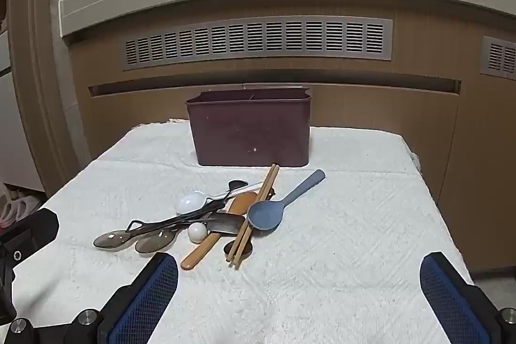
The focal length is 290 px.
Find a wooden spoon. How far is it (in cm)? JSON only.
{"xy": [239, 205], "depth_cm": 34.5}
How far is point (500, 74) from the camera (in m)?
0.471
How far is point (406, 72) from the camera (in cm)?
51.0
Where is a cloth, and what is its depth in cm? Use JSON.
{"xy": [322, 339], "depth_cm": 19.6}
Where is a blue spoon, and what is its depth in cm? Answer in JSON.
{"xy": [265, 216], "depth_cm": 31.7}
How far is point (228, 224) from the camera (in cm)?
30.9
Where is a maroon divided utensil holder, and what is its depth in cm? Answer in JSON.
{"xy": [247, 127], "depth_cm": 41.3}
